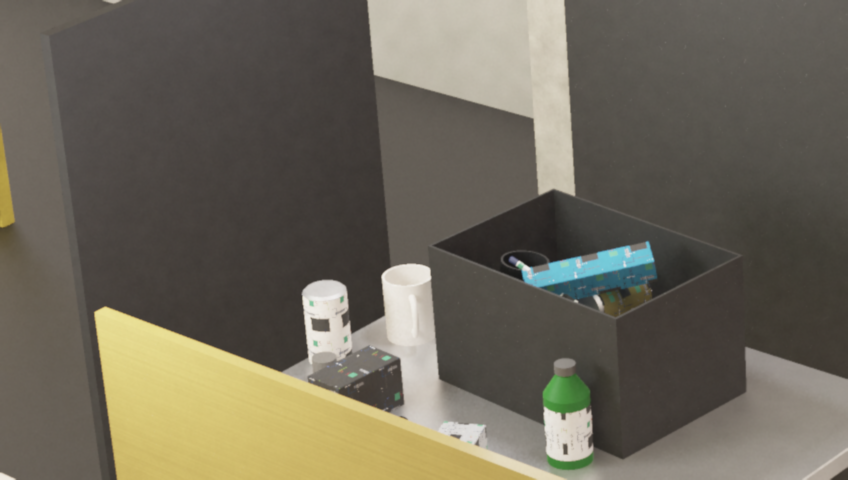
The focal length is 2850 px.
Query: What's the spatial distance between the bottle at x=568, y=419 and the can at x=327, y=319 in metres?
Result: Around 0.49 meters, point to point.
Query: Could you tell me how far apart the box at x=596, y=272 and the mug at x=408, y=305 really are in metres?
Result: My estimate is 0.37 meters.
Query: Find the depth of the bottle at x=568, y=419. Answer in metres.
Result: Estimated at 3.94 meters.
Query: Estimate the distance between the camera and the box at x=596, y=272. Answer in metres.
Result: Looks like 4.08 meters.
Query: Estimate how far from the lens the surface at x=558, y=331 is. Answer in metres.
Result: Depth: 4.00 meters.
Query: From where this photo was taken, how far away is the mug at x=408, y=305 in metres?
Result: Estimated at 4.33 meters.
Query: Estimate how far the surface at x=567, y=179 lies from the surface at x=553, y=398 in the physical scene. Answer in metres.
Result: roughly 3.04 meters
